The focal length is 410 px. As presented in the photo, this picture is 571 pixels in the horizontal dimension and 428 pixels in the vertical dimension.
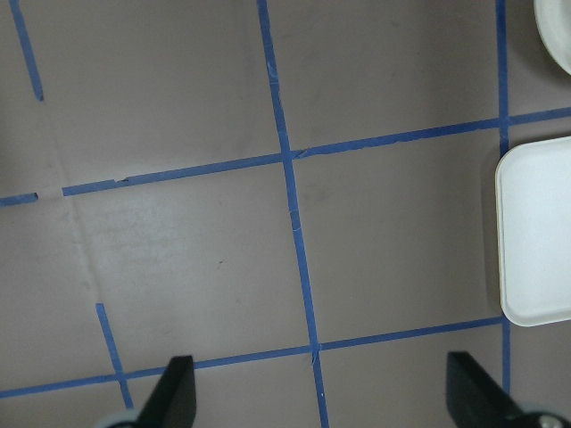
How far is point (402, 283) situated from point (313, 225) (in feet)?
0.430

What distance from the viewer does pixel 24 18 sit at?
16.14 inches

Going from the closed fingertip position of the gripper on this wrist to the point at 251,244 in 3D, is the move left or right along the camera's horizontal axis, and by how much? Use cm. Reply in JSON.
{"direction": "left", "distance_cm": 5.3}

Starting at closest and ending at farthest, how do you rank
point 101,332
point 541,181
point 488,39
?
1. point 488,39
2. point 541,181
3. point 101,332

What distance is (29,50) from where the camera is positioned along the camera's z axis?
0.418 meters

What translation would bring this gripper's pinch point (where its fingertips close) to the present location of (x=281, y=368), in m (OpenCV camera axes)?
(-0.019, 0.136, 0.362)

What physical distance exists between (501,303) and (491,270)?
0.044 metres

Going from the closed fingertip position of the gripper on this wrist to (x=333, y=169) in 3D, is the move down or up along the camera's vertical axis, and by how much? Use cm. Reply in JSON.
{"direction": "up", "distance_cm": 10.8}

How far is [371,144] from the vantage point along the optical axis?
0.450 meters

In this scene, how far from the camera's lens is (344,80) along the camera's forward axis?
0.432 meters

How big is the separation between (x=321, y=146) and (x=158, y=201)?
191mm

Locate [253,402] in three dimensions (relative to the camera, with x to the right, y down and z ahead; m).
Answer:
(-0.042, 0.242, 0.535)

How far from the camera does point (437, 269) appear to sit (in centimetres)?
49.1

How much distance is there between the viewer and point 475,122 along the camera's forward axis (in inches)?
17.58

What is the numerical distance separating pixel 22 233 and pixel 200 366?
0.260 meters

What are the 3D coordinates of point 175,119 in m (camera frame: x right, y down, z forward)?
(-0.118, -0.101, 0.439)

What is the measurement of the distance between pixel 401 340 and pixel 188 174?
0.326m

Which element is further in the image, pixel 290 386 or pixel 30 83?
pixel 290 386

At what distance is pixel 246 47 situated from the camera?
1.382 ft

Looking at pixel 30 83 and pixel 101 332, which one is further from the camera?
pixel 101 332

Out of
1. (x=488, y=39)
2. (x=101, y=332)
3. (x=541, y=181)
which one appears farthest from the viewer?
(x=101, y=332)

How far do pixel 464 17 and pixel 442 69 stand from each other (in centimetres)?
5.3

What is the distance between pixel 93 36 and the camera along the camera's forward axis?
1.363 feet

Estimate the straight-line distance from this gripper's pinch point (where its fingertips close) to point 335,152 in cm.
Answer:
32.0

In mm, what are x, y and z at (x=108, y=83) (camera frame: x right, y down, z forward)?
(-184, -137, 428)

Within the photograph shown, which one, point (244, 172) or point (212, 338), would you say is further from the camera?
point (212, 338)

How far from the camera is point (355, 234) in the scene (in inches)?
18.79
